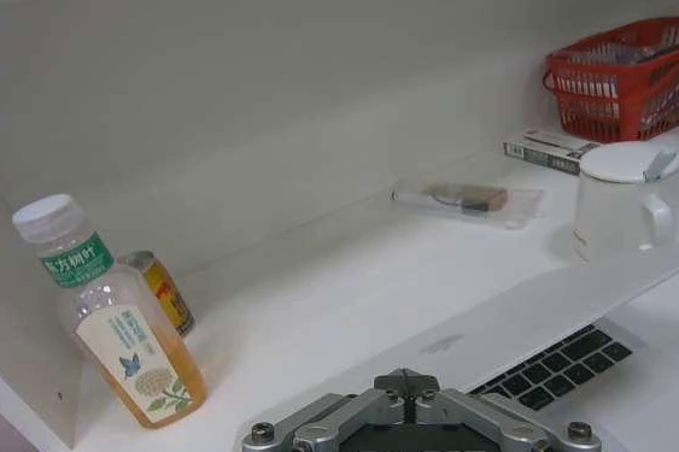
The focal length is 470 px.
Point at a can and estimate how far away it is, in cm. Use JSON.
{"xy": [176, 303], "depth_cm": 50.0}
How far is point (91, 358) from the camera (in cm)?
36.0
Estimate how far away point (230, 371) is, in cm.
45.1
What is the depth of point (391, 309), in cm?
48.1
